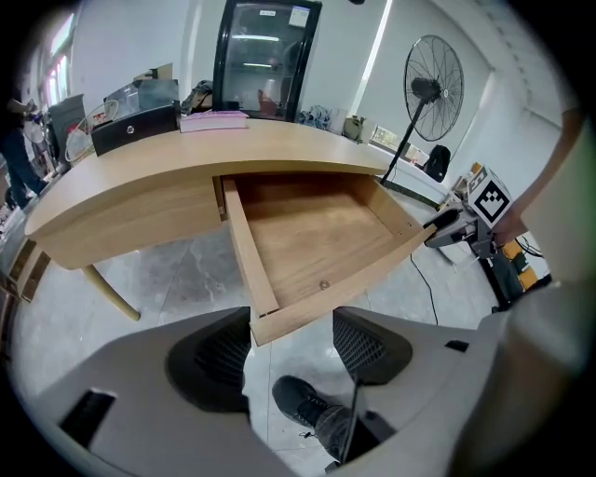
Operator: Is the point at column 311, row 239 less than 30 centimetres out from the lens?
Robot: yes
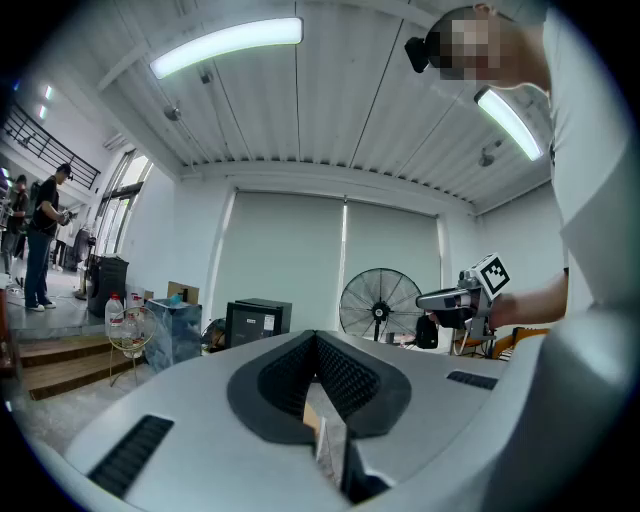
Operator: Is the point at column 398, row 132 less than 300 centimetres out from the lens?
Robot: yes
